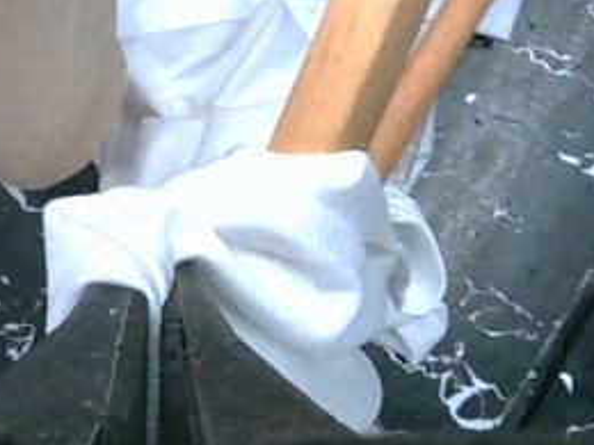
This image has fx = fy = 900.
point (576, 418) camera distance = 19.1 inches
distance camera to point (348, 208) = 6.0 inches
more distant: point (512, 117) or point (115, 414) = point (512, 117)
point (512, 117) → point (177, 311) length = 15.1 inches
farther item, point (177, 311) vs point (33, 213) = point (33, 213)
